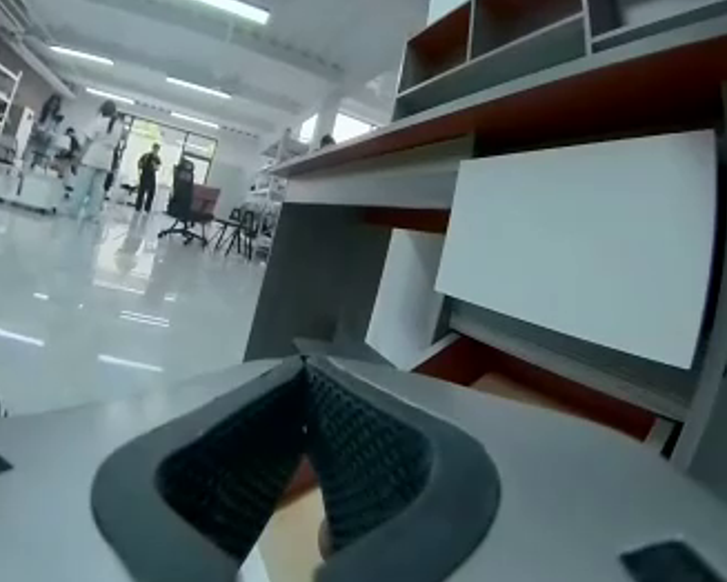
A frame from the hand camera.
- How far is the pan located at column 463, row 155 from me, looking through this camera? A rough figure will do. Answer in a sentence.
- There isn't a pan in this view.
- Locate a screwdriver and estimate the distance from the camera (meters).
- There isn't a screwdriver in this view.
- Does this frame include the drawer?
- Yes.
